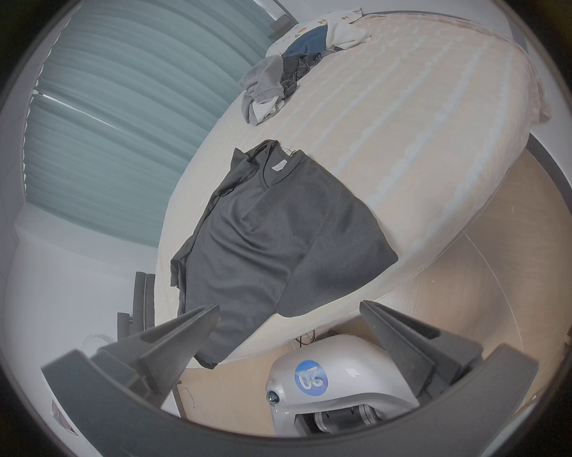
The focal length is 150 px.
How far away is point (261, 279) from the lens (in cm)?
23.9

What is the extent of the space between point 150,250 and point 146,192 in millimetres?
1118

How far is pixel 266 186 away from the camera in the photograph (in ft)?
0.987

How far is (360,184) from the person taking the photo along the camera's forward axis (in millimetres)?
183

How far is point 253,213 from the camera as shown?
294mm

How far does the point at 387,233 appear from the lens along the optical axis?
0.152 m

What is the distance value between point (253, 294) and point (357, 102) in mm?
389

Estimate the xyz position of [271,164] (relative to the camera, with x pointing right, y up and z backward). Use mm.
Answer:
(-30, 140, -318)

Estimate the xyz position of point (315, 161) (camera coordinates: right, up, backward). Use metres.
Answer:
(0.050, 0.110, -0.238)

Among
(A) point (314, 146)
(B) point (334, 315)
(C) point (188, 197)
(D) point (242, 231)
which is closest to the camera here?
(B) point (334, 315)

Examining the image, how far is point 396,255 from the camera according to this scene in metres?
0.135

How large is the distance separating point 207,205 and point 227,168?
0.139 meters

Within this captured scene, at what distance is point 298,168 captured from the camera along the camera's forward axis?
251mm

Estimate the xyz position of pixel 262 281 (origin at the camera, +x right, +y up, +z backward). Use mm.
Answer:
(-37, -83, -237)

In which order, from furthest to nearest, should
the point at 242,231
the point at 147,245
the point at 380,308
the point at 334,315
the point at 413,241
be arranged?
the point at 147,245, the point at 242,231, the point at 334,315, the point at 413,241, the point at 380,308

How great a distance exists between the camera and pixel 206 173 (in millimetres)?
642

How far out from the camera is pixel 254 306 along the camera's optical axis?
0.236 meters

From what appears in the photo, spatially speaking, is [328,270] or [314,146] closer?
[328,270]

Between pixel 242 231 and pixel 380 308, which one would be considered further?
pixel 242 231

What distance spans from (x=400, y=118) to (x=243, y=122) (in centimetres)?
59.0

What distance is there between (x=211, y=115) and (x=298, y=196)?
1628 millimetres

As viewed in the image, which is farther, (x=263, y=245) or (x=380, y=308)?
(x=263, y=245)

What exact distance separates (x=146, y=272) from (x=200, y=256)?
2.413m
